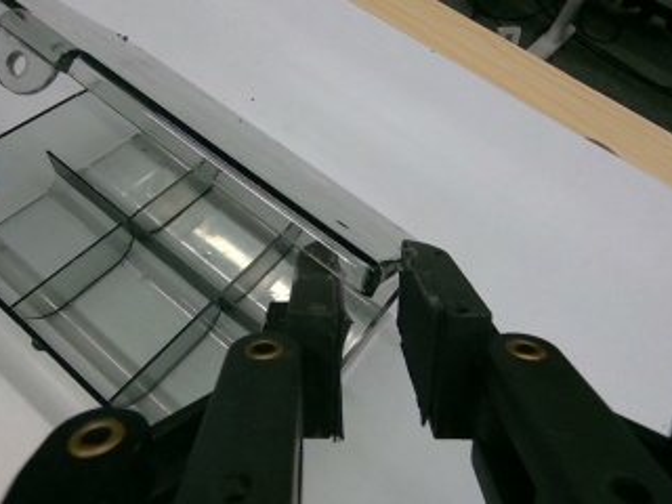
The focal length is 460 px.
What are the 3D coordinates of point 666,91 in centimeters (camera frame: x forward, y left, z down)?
(148.3, -107.4, -52.3)

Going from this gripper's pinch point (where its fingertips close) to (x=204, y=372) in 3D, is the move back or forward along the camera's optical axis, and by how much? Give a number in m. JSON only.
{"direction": "forward", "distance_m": 0.094}

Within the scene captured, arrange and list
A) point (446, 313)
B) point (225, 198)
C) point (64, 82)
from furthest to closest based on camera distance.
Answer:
point (64, 82) > point (225, 198) > point (446, 313)

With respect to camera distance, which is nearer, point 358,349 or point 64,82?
point 358,349

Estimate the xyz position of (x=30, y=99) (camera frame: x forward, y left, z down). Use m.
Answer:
(0.271, 0.184, -0.092)

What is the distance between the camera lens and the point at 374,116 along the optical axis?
0.31 meters

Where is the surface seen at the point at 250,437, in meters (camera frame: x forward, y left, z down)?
(0.053, 0.010, 0.022)

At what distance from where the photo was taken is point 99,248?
0.21 m

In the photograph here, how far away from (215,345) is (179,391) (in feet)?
0.08

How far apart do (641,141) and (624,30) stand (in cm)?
163.8

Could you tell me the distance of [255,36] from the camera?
1.087 feet

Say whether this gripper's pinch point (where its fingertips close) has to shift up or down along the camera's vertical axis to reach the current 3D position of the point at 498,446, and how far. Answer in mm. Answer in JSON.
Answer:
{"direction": "down", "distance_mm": 23}

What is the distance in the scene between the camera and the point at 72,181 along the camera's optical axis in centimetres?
22.9

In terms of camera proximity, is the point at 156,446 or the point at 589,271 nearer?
the point at 156,446

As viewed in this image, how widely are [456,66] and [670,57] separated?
1722 millimetres

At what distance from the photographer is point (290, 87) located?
1.017 ft

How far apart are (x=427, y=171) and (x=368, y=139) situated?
43 mm

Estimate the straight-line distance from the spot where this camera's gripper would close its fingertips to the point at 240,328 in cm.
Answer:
12.2

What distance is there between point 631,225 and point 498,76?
0.17m

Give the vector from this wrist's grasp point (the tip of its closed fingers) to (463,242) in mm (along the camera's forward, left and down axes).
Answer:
(154, -66, -12)

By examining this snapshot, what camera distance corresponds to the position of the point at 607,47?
61.38 inches

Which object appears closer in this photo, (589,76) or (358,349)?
(358,349)

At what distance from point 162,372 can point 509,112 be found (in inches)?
11.23

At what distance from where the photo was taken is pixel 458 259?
0.26 meters

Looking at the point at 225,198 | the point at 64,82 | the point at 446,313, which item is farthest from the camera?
the point at 64,82

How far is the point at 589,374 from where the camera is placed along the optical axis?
0.777ft

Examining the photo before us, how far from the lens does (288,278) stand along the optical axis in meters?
0.24
